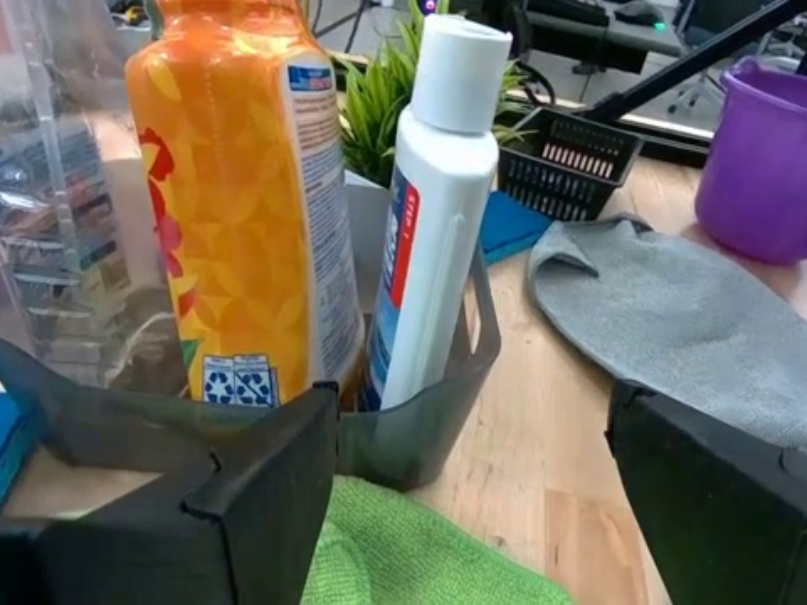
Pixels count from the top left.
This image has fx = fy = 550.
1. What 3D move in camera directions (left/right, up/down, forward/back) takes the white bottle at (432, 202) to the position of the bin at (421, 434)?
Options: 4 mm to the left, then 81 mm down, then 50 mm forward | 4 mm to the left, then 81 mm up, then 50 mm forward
4 mm to the left, then 81 mm down, then 50 mm forward
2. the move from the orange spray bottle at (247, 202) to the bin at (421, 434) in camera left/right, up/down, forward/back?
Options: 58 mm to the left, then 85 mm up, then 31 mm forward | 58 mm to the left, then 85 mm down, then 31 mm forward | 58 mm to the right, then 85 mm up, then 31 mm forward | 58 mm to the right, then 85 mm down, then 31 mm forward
58 mm to the right, then 85 mm down, then 31 mm forward
